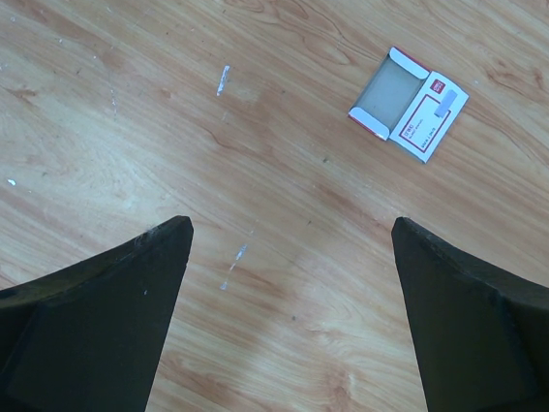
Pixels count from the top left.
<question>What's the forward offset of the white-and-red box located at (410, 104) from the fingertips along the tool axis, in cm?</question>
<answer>17.0 cm</answer>
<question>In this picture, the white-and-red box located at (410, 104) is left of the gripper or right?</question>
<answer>right</answer>
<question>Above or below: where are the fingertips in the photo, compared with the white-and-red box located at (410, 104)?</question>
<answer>below</answer>
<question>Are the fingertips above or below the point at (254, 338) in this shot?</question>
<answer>above</answer>
